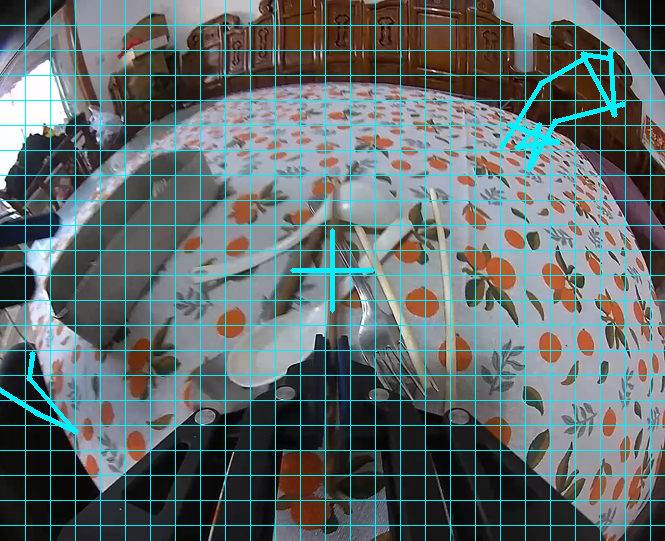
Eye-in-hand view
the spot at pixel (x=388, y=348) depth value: 5.3 inches.
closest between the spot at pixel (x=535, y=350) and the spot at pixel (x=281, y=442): The spot at pixel (x=281, y=442).
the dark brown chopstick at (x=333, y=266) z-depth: 6.5 inches.
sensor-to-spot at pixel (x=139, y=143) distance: 21.6 inches.
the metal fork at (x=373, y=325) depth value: 5.6 inches.
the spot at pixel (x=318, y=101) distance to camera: 16.6 inches.
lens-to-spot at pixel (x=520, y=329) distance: 5.0 inches.
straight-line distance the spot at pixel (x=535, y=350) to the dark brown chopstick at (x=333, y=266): 5.7 inches.
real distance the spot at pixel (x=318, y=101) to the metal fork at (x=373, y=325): 18.7 inches.
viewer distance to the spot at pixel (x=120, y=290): 6.0 inches.
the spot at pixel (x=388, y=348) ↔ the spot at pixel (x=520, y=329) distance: 3.5 inches.
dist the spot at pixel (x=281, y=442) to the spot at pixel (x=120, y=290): 7.2 inches.
